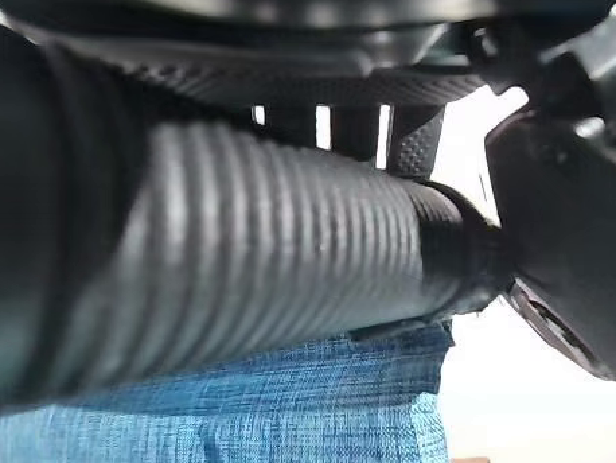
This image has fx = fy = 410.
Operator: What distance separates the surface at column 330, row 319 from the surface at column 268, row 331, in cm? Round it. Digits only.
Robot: 1
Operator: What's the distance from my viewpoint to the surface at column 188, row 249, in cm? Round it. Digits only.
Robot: 6
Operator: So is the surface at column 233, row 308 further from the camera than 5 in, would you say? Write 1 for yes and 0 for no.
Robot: 0
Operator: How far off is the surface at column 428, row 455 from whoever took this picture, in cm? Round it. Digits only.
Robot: 10
